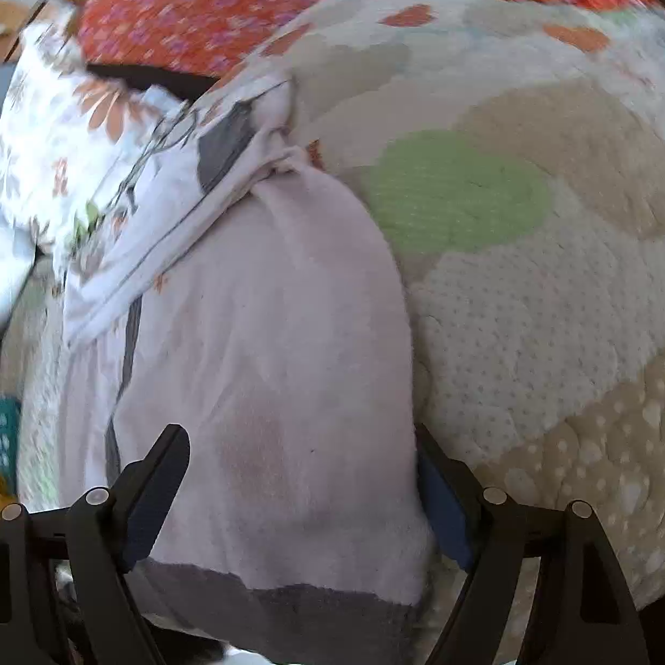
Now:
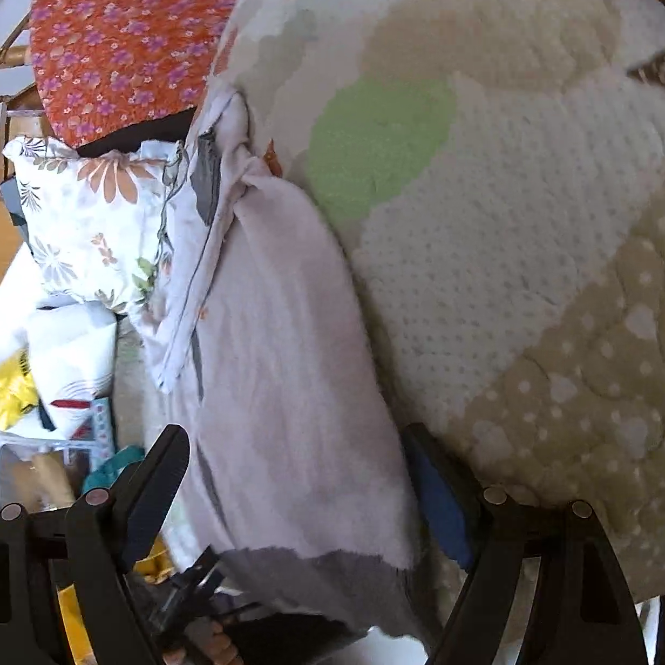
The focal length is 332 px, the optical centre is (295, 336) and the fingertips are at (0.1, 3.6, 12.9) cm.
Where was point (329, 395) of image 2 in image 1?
[363, 422]
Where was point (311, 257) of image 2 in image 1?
[364, 269]
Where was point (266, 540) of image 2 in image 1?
[189, 556]
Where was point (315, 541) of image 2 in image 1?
[278, 572]
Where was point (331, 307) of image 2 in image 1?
[380, 328]
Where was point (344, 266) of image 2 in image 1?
[402, 293]
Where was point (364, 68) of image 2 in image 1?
[461, 127]
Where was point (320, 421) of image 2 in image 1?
[345, 447]
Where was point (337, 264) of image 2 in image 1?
[395, 289]
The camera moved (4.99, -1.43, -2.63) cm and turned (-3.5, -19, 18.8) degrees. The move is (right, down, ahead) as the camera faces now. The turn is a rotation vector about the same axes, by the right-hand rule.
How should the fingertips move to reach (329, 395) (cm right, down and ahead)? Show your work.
Match in image 1: (363, 422)
Lens distortion: small
Without the rotation = (363, 422) rotated by (3.5, 19, -18.8) degrees = (513, 362)
Shift in x = 513 − 329 = 184 px
Pixels from centre = 513 − 295 = 218 px
Depth = (focal length × move right − pixels from centre × move ahead) / shift = (332 × 4.99 − 218 × (-2.63)) / 184 = (1656.68 − (-573.34)) / 184 = 2230.02 / 184 = 12.1 cm
Right of the camera = (x − centre x) × depth / focal length = (329 − 295) × 12.1 / 332 = 1.2 cm
Down from the camera = (y − centre y) × depth / focal length = (395 − 336) × 12.1 / 332 = 2.2 cm
Offset = (right, down, depth) − fingertips = (1.2, 2.2, 12.1) − (0.1, 3.6, 12.9) = (1.1, -1.4, -0.8) cm
If I closed now, would that point be between the fingertips? maybe
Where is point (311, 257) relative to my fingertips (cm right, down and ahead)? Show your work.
Match in image 1: (364, 269)
Lens distortion: small
Without the rotation = (364, 269) rotated by (3.5, 19, -18.8) degrees = (458, 197)
Shift in x = 458 − 311 = 147 px
Pixels from centre = 458 − 295 = 163 px
Depth = (focal length × move right − pixels from centre × move ahead) / shift = (332 × 4.99 − 163 × (-2.63)) / 147 = (1656.68 − (-428.69)) / 147 = 2085.37 / 147 = 14.2 cm
Right of the camera = (x − centre x) × depth / focal length = (311 − 295) × 14.2 / 332 = 0.7 cm
Down from the camera = (y − centre y) × depth / focal length = (257 − 336) × 14.2 / 332 = -3.4 cm
Offset = (right, down, depth) − fingertips = (0.7, -3.4, 14.2) − (0.1, 3.6, 12.9) = (0.6, -7.0, 1.3) cm
If I closed now, would that point be between the fingertips? no
